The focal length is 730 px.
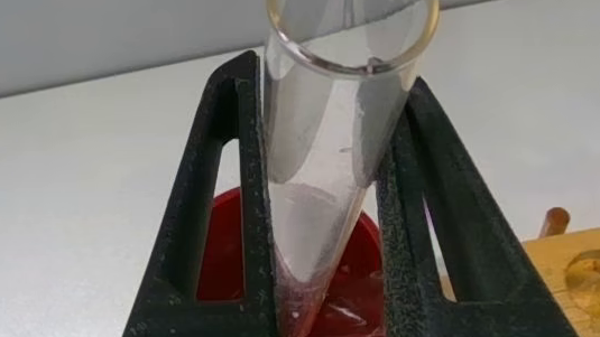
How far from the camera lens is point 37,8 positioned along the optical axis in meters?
0.379

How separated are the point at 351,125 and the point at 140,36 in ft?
1.070

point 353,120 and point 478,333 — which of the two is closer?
point 478,333

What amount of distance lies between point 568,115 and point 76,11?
0.265 m

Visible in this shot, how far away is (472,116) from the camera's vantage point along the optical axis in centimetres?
38.1

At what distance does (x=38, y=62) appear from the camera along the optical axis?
0.415 m

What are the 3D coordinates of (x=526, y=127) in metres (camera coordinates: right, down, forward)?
(0.114, -0.022, 0.374)

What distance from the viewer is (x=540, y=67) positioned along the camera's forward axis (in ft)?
1.286

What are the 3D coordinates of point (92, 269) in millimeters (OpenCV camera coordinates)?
(-106, 51, 366)

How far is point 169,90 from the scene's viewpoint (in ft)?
1.381

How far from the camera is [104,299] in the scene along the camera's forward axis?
35.6 centimetres

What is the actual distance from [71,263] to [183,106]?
0.107 meters

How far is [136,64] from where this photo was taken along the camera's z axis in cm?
42.8

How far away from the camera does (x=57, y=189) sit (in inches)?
15.55

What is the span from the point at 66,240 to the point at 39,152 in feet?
0.209

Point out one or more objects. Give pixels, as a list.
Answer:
- slim clear glass test tube [325,176]
